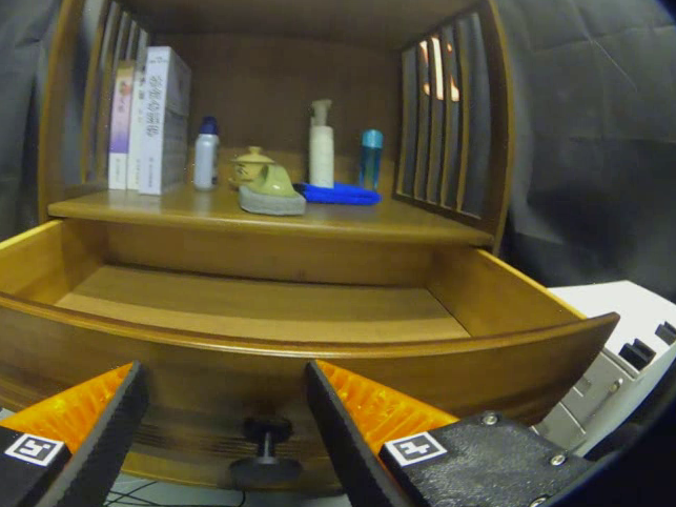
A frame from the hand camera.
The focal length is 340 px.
Input: Please estimate how far the spot at (216, 357) lies from the spot at (258, 254). [centimeters] Digits only.
Output: 32.1
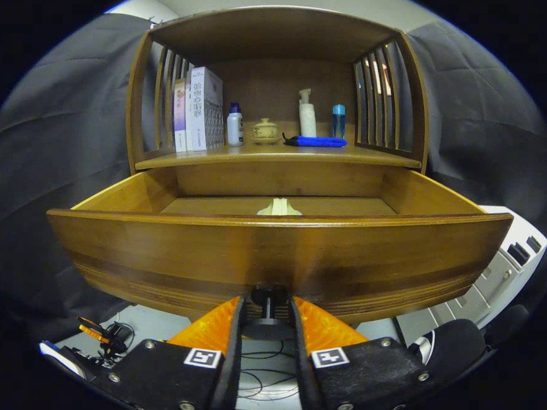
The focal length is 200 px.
Input: Please estimate how far the spot at (182, 97) lies from the spot at (122, 197). [centimeters] Digits only.
Output: 32.9
